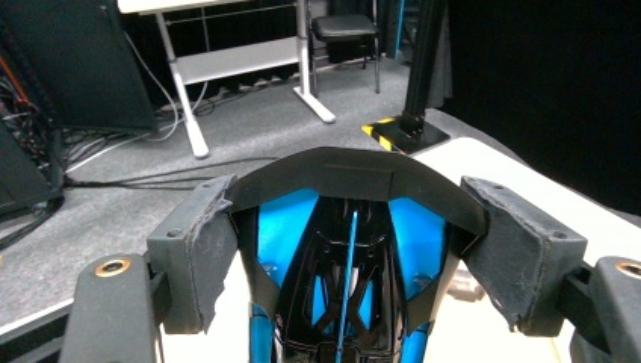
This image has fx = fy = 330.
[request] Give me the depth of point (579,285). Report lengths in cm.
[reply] 6.3 centimeters
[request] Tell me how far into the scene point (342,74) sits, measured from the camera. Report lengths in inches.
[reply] 95.2 inches
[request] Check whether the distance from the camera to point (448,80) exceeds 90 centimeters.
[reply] yes
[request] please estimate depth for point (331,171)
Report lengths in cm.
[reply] 7.7 centimeters
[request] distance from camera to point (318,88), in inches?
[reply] 88.4 inches
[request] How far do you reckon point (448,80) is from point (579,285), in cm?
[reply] 169.1 centimeters
